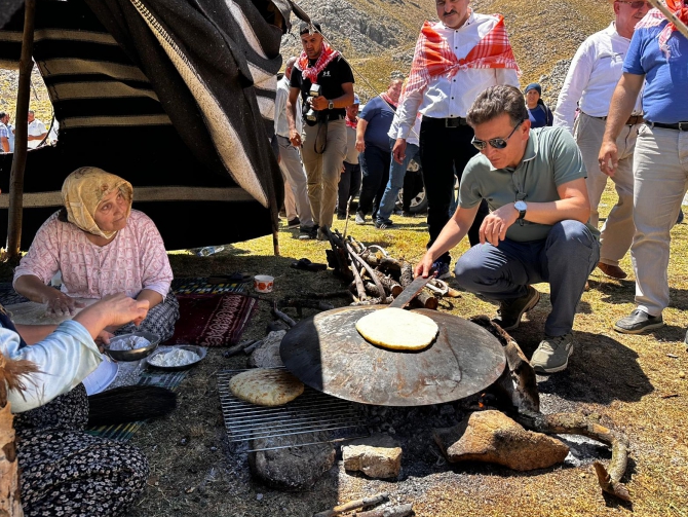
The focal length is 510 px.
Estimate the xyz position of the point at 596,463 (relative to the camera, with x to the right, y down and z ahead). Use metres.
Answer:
(1.00, 0.81, 2.02)

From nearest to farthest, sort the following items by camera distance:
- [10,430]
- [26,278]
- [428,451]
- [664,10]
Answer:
1. [10,430]
2. [664,10]
3. [428,451]
4. [26,278]

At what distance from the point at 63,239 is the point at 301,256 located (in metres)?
2.91

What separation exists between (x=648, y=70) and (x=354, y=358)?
274 cm

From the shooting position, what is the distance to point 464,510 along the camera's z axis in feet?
6.43

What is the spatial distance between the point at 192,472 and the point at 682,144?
3.33 meters

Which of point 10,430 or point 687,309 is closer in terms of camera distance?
point 10,430

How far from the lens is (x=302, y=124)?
628 cm

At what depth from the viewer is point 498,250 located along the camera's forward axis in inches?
129

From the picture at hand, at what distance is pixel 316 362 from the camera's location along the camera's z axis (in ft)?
8.01

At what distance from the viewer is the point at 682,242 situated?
6168mm

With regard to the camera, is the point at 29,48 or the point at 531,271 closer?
the point at 531,271

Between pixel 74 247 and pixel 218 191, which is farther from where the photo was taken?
pixel 218 191

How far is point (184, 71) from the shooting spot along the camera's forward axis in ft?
8.44

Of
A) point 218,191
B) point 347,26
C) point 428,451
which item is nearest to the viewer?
point 428,451

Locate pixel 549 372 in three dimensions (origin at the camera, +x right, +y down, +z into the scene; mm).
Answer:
(1193, 660, 2955)

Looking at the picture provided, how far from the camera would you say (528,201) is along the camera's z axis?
10.1 feet

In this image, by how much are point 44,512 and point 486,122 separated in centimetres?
265

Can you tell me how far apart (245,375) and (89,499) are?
1.03m

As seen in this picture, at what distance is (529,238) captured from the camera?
322cm

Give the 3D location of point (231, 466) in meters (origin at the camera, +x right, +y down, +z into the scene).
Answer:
(-0.48, 0.89, 2.20)

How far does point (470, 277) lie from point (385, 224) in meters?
4.45

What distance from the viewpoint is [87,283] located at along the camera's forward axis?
3.20 metres
